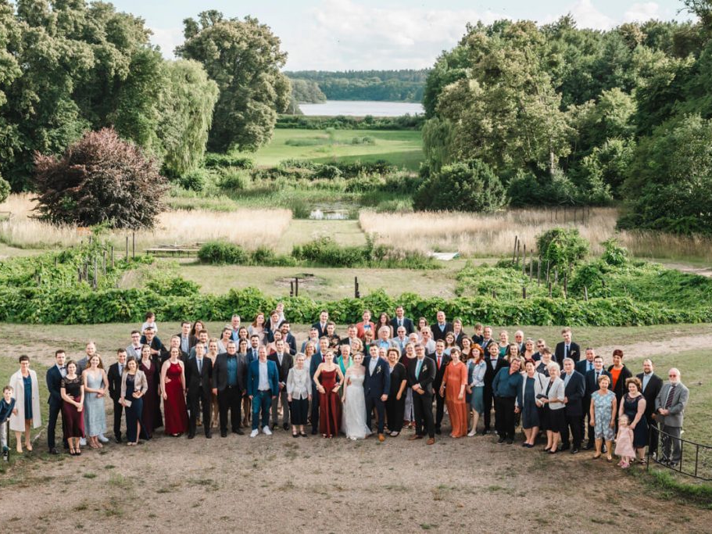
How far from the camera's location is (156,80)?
169 feet

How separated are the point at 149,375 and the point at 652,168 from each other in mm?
29285

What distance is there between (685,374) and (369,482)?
25.4ft

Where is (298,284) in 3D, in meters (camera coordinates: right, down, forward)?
(-1.71, 0.51, 25.39)

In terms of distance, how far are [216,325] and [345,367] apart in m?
7.63

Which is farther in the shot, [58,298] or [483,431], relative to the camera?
[58,298]

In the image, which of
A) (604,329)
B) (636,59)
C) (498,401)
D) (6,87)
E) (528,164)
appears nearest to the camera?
(498,401)

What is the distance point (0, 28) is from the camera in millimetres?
38381

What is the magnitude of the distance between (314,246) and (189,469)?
721 inches

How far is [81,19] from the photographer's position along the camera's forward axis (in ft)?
158

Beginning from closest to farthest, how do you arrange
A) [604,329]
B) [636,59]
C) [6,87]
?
[604,329] → [6,87] → [636,59]

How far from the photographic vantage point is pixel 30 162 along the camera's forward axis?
4709 cm

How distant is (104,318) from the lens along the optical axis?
2137cm

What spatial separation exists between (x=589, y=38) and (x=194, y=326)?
7135 cm

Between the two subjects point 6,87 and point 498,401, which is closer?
point 498,401

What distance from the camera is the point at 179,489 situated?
36.4 ft

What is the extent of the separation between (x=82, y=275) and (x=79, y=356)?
25.5ft

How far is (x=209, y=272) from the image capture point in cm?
2762

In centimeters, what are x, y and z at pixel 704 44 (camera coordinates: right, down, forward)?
(1955, -1250, 4861)

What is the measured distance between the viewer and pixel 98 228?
27437mm

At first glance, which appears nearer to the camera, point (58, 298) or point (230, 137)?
point (58, 298)

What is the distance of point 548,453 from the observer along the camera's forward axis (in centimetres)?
1253

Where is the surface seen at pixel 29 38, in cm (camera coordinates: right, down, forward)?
(-1689, -1180, 4411)
